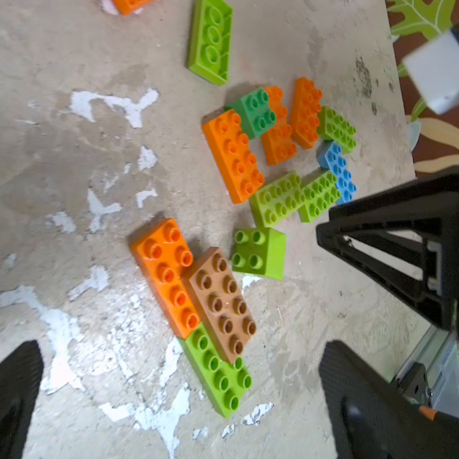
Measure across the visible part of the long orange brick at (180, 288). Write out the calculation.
Physical span ≈ 6.3 cm
Opposite edges: (150, 230), (199, 323)
Span in pixels = √((199 − 150)² + (323 − 230)²) = 105 px
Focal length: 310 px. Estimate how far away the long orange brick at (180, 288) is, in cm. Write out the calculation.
Depth = focal length × physical span ÷ span in pixels = 310 × 6.3 ÷ 105 = 18.6 cm
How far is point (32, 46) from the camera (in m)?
0.16
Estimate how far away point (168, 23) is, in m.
0.22
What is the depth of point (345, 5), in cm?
42.9
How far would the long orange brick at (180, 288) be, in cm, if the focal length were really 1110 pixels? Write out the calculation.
Depth = focal length × physical span ÷ span in pixels = 1110 × 6.3 ÷ 105 = 66.6 cm
